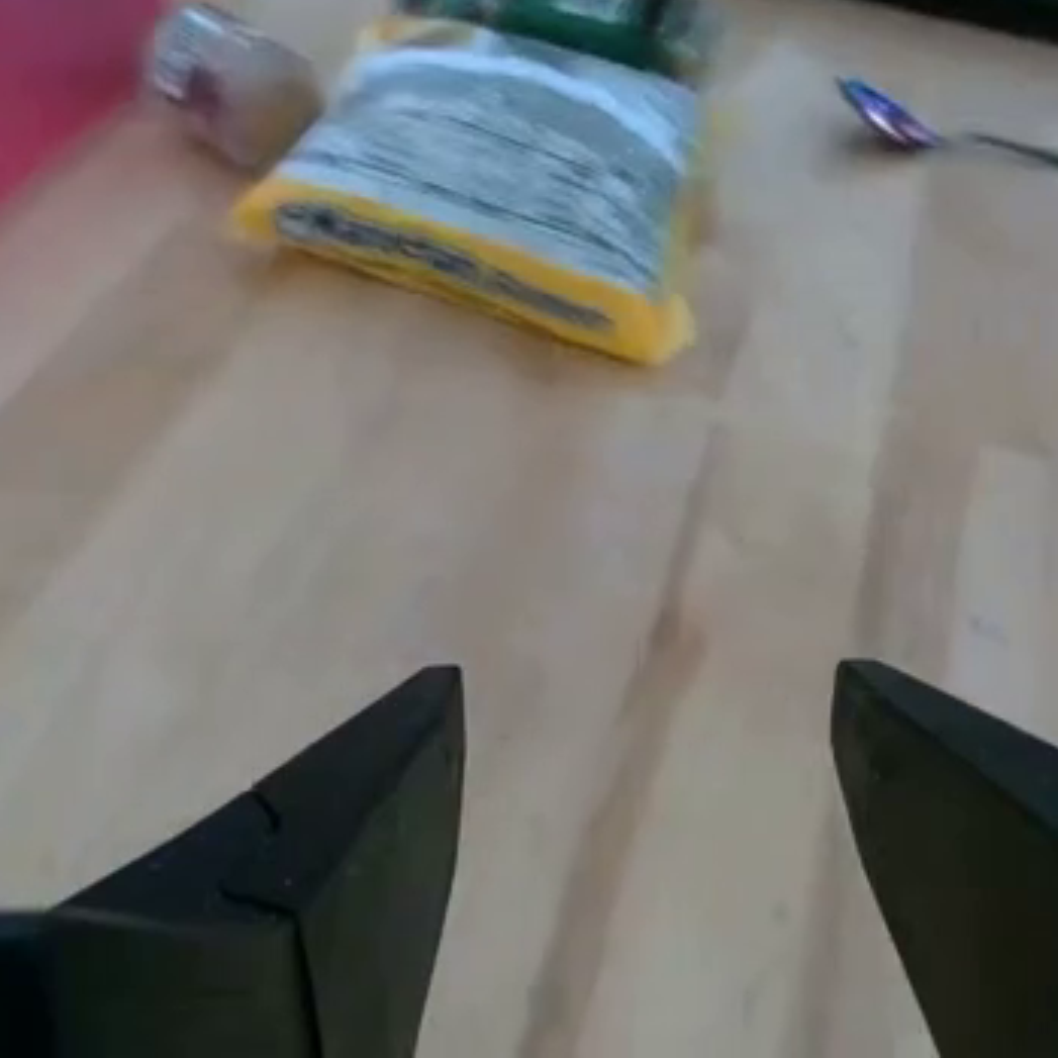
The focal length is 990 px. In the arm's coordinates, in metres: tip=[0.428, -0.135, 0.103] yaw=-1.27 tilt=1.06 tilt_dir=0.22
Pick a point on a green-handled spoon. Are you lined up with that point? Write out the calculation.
Green-handled spoon: at (901, 131)
Going straight down, the gripper lands at: (531, 968)
Gap right in the picture ≈ 0.138 m
Gap up in the picture ≈ 0.306 m
Picture right, in the arm's axes = (cos(yaw), sin(yaw)) = (cos(-1.27), sin(-1.27)) = (0.296, -0.955)
Picture up, in the arm's axes = (-sin(yaw), cos(yaw)) = (0.955, 0.296)
Move = gap right · picture right + gap up · picture up = 0.138 · (0.296, -0.955) + 0.306 · (0.955, 0.296) = (0.333, -0.041) m
Target = tip + move = (0.428, -0.135) + (0.333, -0.041) = (0.761, -0.176) m
Distance to move = √(0.333² + (-0.041)²) = 0.336 m
Lined up (within 0.02 m)? 0.336 ≥ 0.02, so no
